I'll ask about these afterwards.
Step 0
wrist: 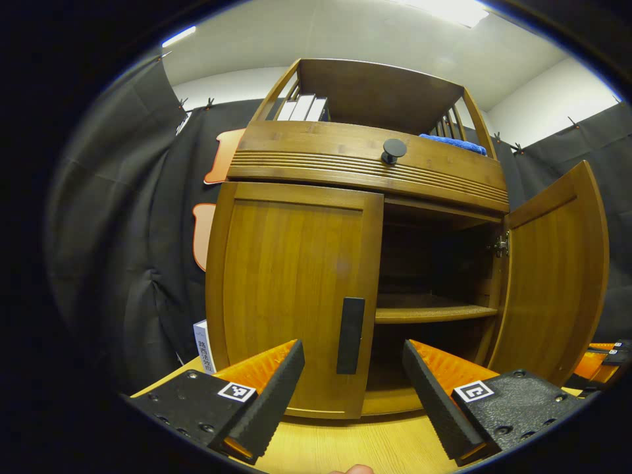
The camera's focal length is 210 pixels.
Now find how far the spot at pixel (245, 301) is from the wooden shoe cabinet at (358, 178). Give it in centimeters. about 28.7 centimeters
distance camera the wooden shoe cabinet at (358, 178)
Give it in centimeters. about 32.4 centimeters
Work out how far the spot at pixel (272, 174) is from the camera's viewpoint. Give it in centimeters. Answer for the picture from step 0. about 33.1 centimeters
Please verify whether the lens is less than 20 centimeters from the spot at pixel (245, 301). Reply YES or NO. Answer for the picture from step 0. NO
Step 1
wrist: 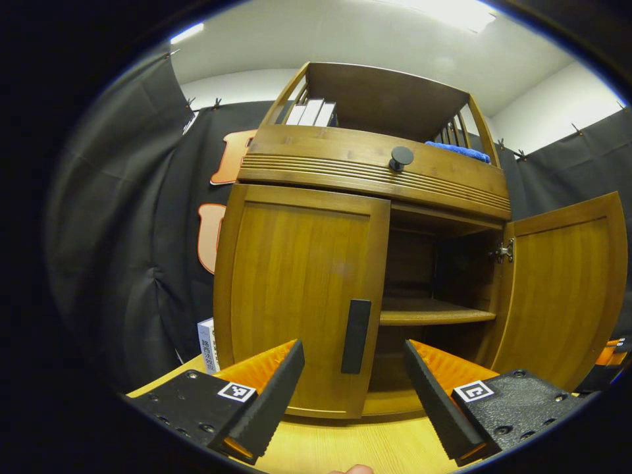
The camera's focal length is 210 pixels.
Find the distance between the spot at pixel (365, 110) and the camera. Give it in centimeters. about 68.7 centimeters
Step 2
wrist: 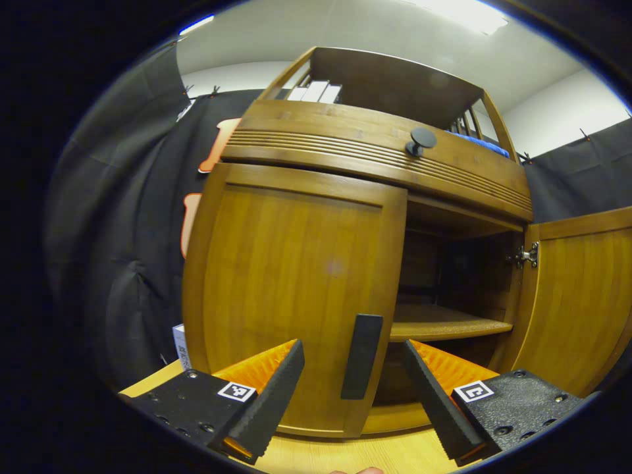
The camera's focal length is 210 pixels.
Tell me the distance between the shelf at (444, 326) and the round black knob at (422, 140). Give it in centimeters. about 33.7 centimeters
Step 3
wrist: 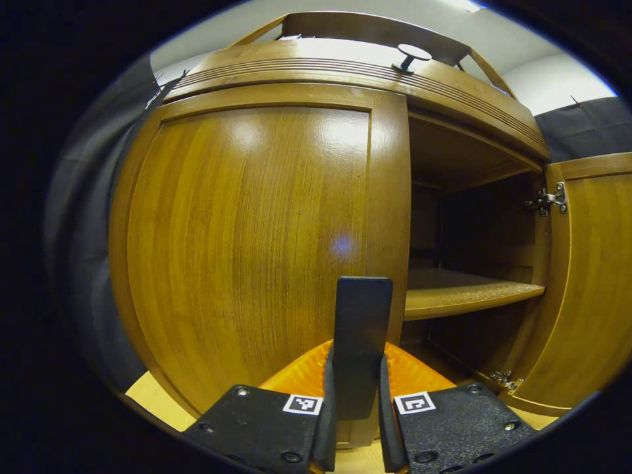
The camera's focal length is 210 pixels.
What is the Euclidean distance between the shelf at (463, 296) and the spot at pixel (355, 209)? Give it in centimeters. about 17.0 centimeters
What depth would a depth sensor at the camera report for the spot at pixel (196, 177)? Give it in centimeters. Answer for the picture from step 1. about 82.6 centimeters
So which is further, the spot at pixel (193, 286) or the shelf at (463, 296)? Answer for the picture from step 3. the shelf at (463, 296)
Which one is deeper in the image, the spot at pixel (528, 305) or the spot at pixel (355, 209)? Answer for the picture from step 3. the spot at pixel (528, 305)
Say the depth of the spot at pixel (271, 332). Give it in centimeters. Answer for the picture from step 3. about 14.4 centimeters
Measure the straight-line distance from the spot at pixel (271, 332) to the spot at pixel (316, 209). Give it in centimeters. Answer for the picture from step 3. about 11.0 centimeters
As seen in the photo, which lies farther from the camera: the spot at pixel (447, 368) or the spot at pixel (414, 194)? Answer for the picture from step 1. the spot at pixel (414, 194)
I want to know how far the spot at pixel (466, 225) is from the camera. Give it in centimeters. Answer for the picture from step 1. about 35.7 centimeters
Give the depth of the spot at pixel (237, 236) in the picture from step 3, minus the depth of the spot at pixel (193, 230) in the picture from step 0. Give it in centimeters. -64.1 centimeters
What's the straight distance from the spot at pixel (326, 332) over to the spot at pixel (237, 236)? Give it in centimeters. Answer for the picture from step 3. about 10.3 centimeters
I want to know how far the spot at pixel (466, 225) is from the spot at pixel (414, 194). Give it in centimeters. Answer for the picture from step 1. about 15.7 centimeters
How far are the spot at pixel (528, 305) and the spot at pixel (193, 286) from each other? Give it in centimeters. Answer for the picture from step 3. about 42.8 centimeters
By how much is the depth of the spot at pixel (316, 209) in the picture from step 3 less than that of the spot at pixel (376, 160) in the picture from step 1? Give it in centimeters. 19.7 centimeters
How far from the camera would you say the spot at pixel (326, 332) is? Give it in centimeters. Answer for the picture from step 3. about 14.2 centimeters
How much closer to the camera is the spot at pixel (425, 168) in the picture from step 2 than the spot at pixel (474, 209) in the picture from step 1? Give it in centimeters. 5.3 centimeters
